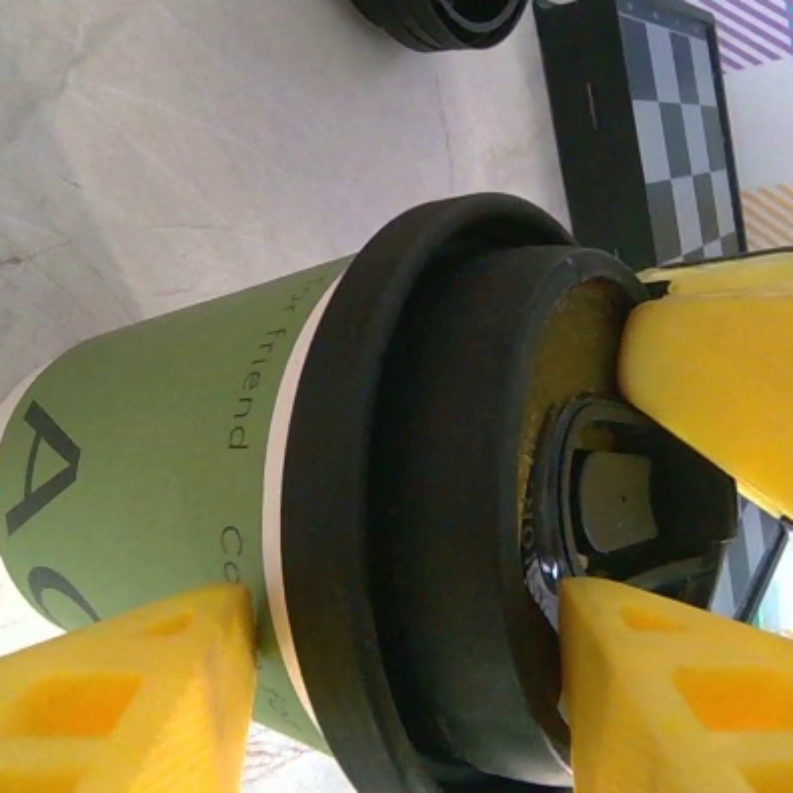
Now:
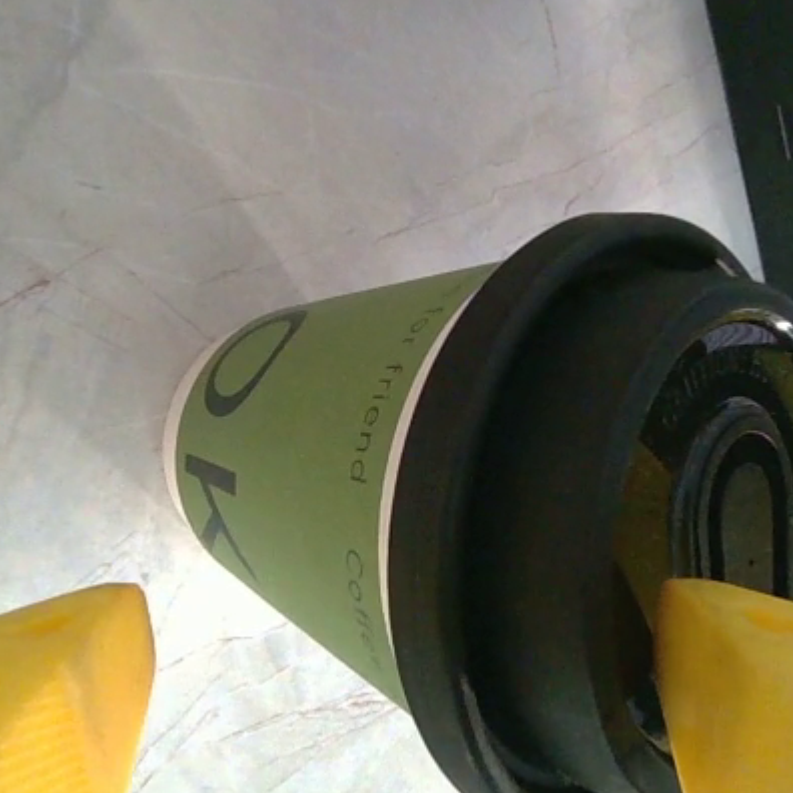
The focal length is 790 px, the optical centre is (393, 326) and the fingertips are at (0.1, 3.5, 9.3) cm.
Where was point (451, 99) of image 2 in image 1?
[371, 185]
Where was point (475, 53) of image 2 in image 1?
[391, 152]
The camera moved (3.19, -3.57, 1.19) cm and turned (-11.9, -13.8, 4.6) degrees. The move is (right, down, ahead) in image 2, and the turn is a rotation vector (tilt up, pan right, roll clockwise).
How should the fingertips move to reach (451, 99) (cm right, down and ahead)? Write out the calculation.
Same point in image 1: (371, 185)
Lens distortion: small
Without the rotation = (371, 185) rotated by (11.9, 13.8, -4.6) degrees = (550, -5)
Disparity in y = -5 - 99 = -104 px
Pixels from centre = -5 - 326 = -331 px
Depth = (focal length · move down - pixels from centre · move ahead) / disparity = (790 · (-3.57) - (-331) · 1.19) / (-104) = (-2820.3 - (-393.89)) / (-104) = -2426.41 / (-104) = 23.3 cm
Right of the camera = (x - centre x) · depth / focal length = (451 - 393) · 23.3 / 790 = 1.7 cm
Down from the camera = (y - centre y) · depth / focal length = (99 - 326) · 23.3 / 790 = -6.7 cm
From the fingertips = (right, down, depth) - fingertips = (1.7, -6.7, 23.3) - (0.1, 3.5, 9.3) = (1.6, -10.2, 14.0) cm
Between the fingers? no
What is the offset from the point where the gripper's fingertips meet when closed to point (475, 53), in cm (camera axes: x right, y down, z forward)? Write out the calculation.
Same point in image 1: (391, 152)
Lens distortion: small
Without the rotation = (391, 152) rotated by (11.9, 13.8, -4.6) degrees = (570, -47)
Disparity in y = -47 - 53 = -100 px
Pixels from centre = -47 - 326 = -373 px
Depth = (focal length · move down - pixels from centre · move ahead) / disparity = (790 · (-3.57) - (-373) · 1.19) / (-100) = (-2820.3 - (-443.87)) / (-100) = -2376.43 / (-100) = 23.8 cm
Right of the camera = (x - centre x) · depth / focal length = (475 - 393) · 23.8 / 790 = 2.5 cm
Down from the camera = (y - centre y) · depth / focal length = (53 - 326) · 23.8 / 790 = -8.2 cm
From the fingertips = (right, down, depth) - fingertips = (2.5, -8.2, 23.8) - (0.1, 3.5, 9.3) = (2.4, -11.7, 14.5) cm
Between the fingers? no
